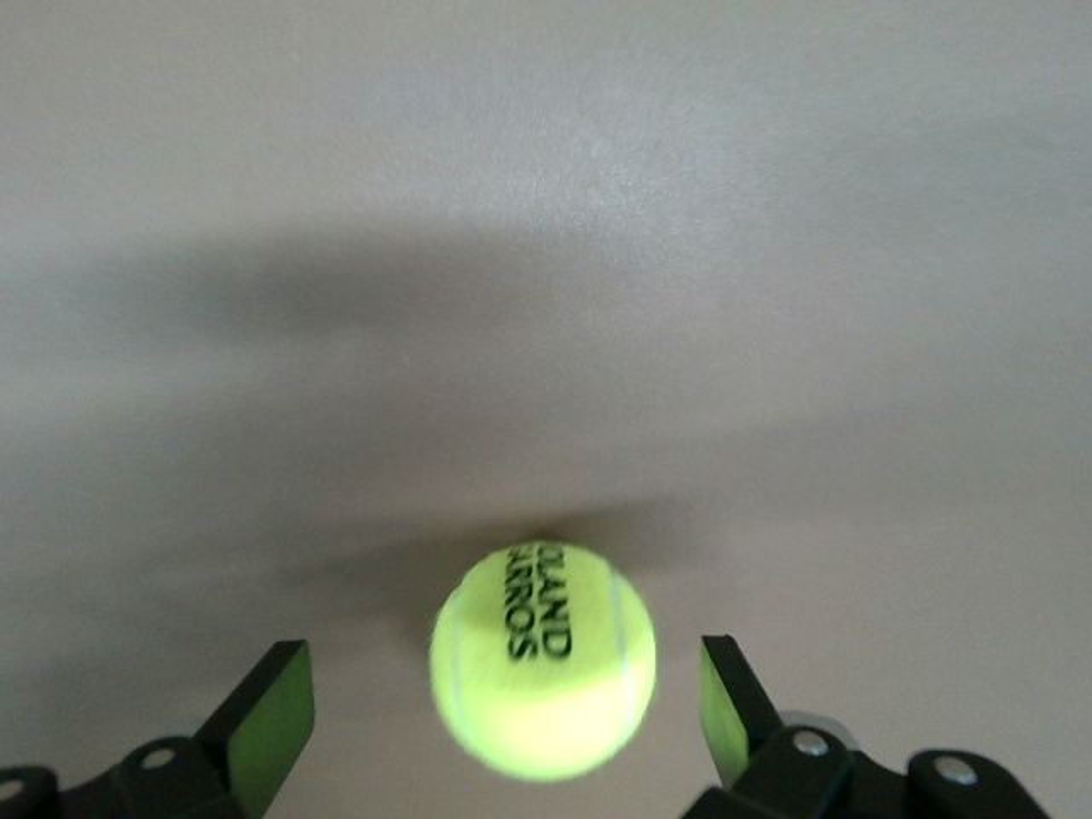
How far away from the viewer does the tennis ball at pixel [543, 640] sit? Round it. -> 0.17 m
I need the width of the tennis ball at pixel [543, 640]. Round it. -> 0.06 m
